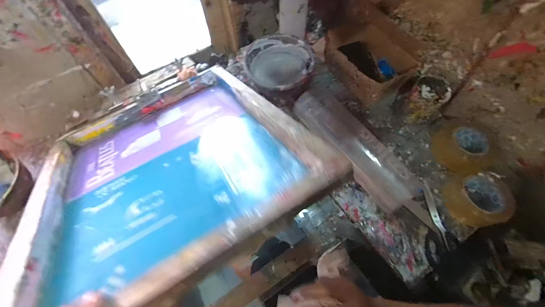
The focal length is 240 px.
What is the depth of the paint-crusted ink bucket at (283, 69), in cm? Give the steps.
Edge pixels: (243, 64), (315, 64)
Physical size ~ 21.1 cm
Apparent size = 315 - 243 = 72 px
Distance = focal length * physical size / apparent size = 240 * 21.1 / 72 = 70.3 cm
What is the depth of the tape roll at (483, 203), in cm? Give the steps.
Edge pixels: (442, 199), (515, 199)
Physical size ~ 16.0 cm
Apparent size = 515 - 442 = 73 px
Distance = focal length * physical size / apparent size = 240 * 16.0 / 73 = 52.6 cm
